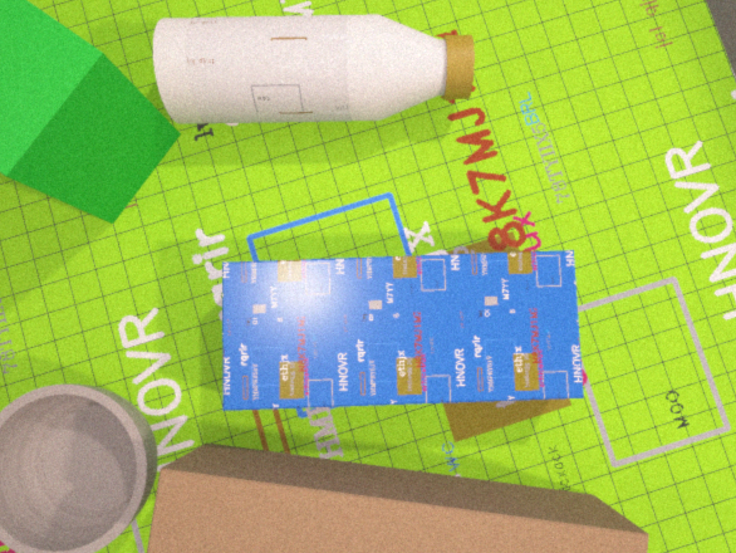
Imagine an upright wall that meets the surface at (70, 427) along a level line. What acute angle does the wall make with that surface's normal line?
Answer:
0°
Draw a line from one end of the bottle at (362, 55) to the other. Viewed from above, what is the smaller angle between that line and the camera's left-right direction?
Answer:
1°
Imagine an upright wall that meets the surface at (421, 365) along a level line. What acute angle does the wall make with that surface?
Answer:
90°
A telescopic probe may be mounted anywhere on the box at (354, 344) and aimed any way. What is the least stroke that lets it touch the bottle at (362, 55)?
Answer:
7.4 cm
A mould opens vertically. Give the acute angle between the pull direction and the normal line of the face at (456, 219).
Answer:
0°
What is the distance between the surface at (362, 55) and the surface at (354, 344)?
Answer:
13.3 cm
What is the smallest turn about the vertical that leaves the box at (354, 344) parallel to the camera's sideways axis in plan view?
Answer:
2°
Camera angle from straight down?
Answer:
8°
